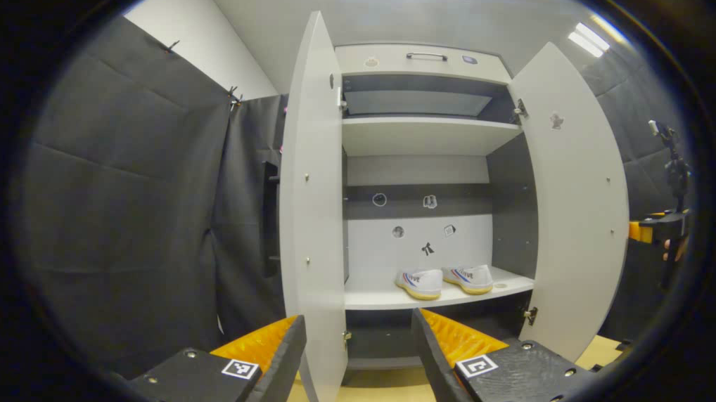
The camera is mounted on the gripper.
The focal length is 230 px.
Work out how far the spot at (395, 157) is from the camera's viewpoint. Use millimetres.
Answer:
About 764 mm
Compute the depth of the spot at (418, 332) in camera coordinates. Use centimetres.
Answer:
About 12.9 cm
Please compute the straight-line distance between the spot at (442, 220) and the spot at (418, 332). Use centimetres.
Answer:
About 65.0 cm
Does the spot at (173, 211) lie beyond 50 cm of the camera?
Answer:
Yes
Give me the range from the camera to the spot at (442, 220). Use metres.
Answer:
About 0.729 m
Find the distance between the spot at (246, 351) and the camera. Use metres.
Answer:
About 0.087 m
